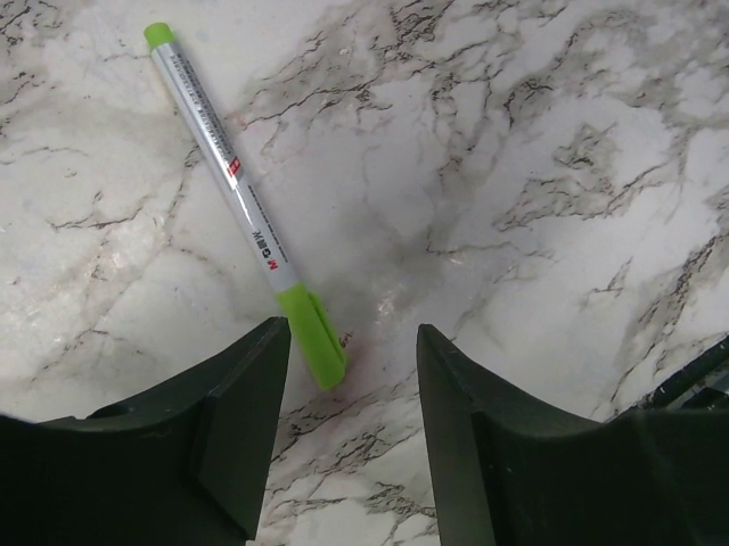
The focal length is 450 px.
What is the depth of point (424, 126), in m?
0.18
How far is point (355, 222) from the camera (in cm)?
17.9
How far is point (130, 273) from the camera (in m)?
0.16
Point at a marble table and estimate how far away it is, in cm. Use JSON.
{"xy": [513, 172], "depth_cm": 19.3}
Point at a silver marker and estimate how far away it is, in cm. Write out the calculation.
Location: (234, 195)
Opposite edges: (157, 23), (339, 382)
Apparent size = sqrt((339 - 157)**2 + (382 - 23)**2) = 402 px
Actual size ~ 14.3 cm
Depth = focal length * actual size / apparent size = 450 * 14.3 / 402 = 16.0 cm
